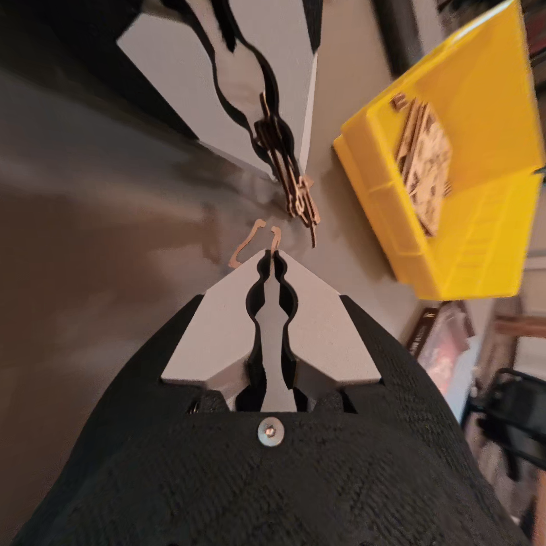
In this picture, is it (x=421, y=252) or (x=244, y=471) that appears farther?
(x=421, y=252)

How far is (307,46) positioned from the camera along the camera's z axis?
0.093 meters

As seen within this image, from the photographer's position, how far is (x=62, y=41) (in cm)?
7.6

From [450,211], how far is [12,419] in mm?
490

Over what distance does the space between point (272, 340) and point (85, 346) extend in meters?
0.116

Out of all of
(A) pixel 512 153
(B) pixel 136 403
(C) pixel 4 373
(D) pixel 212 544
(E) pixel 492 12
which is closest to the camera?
(D) pixel 212 544

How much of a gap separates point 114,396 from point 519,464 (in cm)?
229.5

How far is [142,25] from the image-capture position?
7.7 centimetres

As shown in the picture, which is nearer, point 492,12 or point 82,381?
point 82,381

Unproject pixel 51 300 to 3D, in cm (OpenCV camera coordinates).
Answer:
(-10.7, 1.3, 11.1)

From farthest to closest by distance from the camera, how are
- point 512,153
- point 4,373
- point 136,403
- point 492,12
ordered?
point 512,153
point 492,12
point 4,373
point 136,403

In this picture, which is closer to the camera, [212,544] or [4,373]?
[212,544]

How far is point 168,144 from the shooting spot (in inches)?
5.68

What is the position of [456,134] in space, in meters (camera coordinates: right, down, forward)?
(0.288, -0.218, 0.359)

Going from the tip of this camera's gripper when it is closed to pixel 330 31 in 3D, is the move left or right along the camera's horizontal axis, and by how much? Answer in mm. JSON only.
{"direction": "right", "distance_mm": 59}

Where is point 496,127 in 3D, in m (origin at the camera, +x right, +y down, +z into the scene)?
(0.322, -0.209, 0.330)

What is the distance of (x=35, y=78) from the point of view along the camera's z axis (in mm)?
111

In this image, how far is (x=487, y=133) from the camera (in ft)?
1.110

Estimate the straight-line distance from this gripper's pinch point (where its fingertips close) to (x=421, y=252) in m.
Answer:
0.161

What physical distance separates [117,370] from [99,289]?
45mm

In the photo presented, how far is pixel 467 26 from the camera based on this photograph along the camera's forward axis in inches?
6.32

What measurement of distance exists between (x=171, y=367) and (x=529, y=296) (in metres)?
5.410

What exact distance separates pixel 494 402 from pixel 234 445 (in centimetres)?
220.2

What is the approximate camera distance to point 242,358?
7.0cm

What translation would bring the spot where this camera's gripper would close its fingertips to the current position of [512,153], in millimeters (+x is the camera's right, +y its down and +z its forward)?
(353, -163, 184)

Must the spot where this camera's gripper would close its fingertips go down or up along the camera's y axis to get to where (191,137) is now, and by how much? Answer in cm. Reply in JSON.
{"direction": "up", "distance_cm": 5.1}

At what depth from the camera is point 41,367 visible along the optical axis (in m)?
0.108
